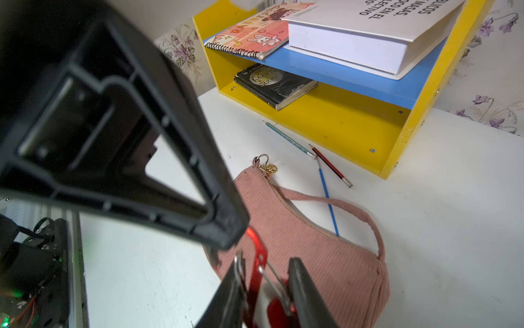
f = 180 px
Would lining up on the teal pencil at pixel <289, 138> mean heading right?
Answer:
Yes.
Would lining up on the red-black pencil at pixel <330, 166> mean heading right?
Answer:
Yes.
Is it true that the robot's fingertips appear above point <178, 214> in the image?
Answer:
No.
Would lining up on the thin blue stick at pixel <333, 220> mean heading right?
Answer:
Yes.
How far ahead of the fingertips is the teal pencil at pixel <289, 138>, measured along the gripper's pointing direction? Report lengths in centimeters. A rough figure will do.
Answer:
I'd say 32 centimeters.
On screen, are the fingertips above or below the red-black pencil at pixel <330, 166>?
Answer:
The fingertips appear below the red-black pencil at pixel <330, 166> in the photo.
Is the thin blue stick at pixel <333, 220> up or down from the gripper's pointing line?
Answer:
Move the gripper down.
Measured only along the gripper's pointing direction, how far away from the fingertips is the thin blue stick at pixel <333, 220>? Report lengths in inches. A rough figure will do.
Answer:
6 inches.
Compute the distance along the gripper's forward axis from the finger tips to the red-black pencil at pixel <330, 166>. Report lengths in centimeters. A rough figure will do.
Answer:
The red-black pencil at pixel <330, 166>: 25 centimeters.
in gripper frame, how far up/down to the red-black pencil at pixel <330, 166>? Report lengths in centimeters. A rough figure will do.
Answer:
It's 7 centimeters down in the gripper's frame.
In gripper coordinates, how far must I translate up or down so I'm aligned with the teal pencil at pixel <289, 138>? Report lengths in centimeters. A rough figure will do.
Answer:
Move 5 centimeters down.
